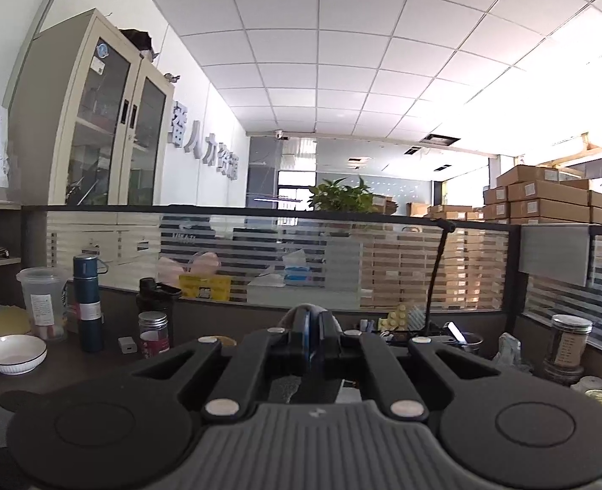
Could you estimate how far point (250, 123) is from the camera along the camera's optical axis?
4.547 metres

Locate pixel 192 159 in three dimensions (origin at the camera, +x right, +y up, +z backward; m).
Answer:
(-1.069, 0.825, -2.885)

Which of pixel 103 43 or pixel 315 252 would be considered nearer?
pixel 315 252

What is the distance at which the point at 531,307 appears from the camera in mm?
600

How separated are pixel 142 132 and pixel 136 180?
0.241 m

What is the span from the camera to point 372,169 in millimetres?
4705

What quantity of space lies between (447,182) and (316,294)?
15.425ft

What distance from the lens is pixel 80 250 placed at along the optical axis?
75.9 cm

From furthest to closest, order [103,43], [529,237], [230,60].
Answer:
[230,60], [103,43], [529,237]

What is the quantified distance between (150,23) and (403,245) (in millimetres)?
2303

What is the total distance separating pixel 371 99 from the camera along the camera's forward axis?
3487mm

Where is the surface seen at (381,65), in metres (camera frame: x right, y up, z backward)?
(0.762, 1.736, -2.627)

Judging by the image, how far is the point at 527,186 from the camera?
1.563 m

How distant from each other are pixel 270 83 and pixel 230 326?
3.205 m

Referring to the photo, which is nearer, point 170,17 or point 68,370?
point 68,370

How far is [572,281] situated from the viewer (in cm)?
44.6

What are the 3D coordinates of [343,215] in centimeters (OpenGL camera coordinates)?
(9.4, 6.6, -69.1)

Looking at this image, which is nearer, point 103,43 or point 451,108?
point 103,43

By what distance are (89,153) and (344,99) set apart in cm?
324.4

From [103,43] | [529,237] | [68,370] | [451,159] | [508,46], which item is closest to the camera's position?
[68,370]

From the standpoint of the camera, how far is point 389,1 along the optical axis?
165.3 centimetres

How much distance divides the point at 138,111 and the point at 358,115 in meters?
3.403

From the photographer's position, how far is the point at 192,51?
2453mm
